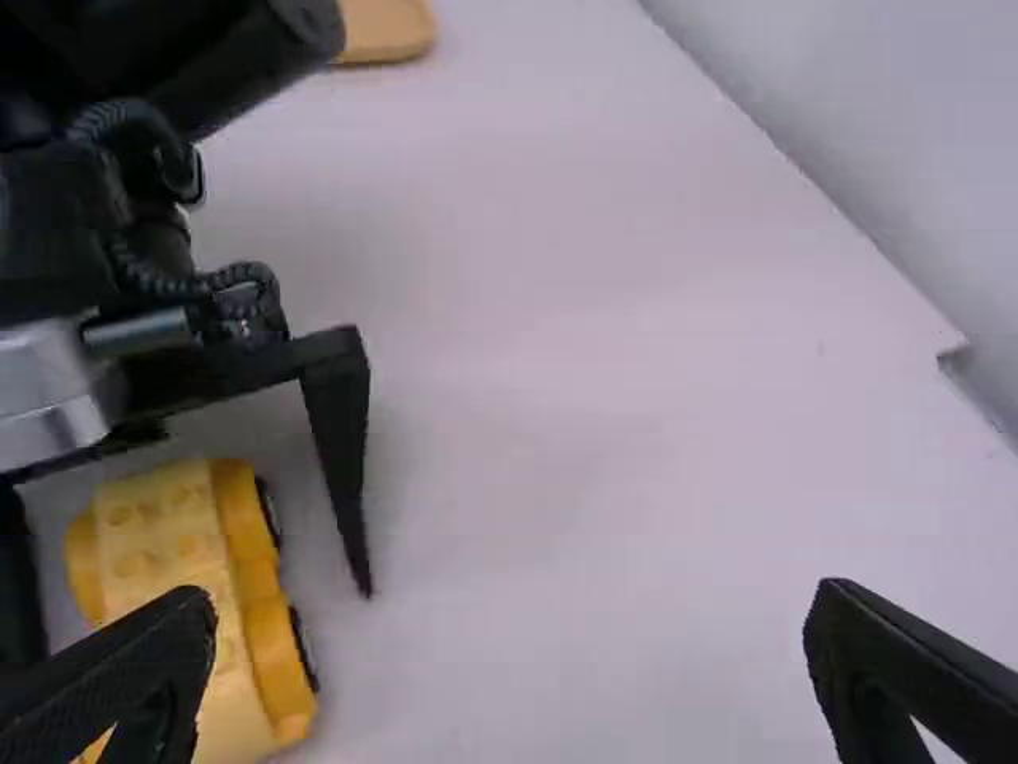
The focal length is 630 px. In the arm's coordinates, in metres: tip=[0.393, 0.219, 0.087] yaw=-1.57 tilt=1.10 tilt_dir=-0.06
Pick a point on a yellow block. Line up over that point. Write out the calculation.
Yellow block: at (164, 529)
Spot straight below the gripper: (468, 737)
Error right in the image ≈ -0.093 m
Error up in the image ≈ 0.047 m
Image right, in the arm's axes = (cos(yaw), sin(yaw)) = (cos(-1.57), sin(-1.57)) = (0.001, -1.000)
Image up, in the arm's axes = (-sin(yaw), cos(yaw)) = (1.000, 0.001)
Move = error right × image right + error up × image up = -0.093 × (0.001, -1.000) + 0.047 × (1.000, 0.001) = (0.047, 0.093) m
New position = tip + move = (0.393, 0.219) + (0.047, 0.093) = (0.440, 0.312) m
Length of the move = √(0.047² + 0.093²) = 0.104 m
Already lined up (within 0.02 m)? 0.104 ≥ 0.02, so no
